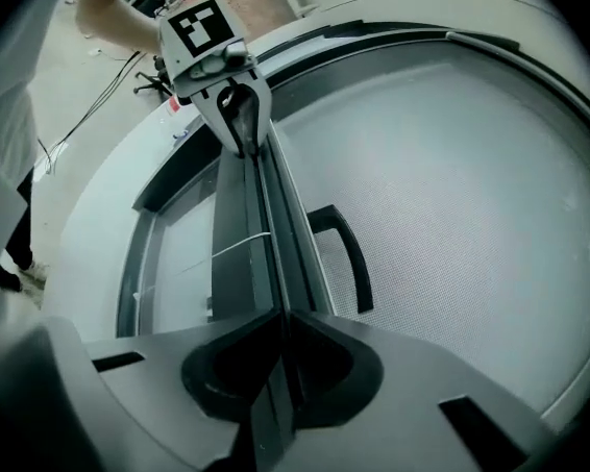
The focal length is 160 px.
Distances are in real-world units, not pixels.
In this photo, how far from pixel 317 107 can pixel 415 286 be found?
17.99 inches

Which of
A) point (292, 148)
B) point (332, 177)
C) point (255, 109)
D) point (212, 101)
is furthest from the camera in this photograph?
point (292, 148)

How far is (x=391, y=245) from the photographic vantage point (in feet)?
0.58

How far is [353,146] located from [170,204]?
70.5 cm

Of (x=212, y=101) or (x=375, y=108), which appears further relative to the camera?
(x=375, y=108)

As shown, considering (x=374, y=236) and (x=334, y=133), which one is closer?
(x=374, y=236)

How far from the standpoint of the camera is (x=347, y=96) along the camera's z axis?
0.33 m

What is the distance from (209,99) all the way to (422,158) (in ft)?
1.00

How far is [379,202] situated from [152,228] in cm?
82.8

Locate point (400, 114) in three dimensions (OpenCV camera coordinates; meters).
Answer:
(0.219, -0.243, 0.239)

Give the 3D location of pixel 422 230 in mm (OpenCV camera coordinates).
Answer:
(156, -5, 165)

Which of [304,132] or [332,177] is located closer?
[332,177]

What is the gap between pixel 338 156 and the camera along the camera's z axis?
26.1 centimetres

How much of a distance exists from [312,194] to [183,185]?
1.788 ft

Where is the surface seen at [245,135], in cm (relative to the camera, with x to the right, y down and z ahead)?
(-6.6, -13.7, 18.6)

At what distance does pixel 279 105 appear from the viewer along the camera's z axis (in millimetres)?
367

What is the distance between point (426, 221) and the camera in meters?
0.17

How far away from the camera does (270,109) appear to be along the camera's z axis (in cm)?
17.4

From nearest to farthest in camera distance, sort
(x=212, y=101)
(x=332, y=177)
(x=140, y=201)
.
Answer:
(x=212, y=101)
(x=332, y=177)
(x=140, y=201)

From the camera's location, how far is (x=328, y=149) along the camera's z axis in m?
0.28

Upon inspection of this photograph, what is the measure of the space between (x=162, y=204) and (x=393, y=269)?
81.0cm

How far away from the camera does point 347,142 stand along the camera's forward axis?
10.44 inches

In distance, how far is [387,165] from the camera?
0.707 feet
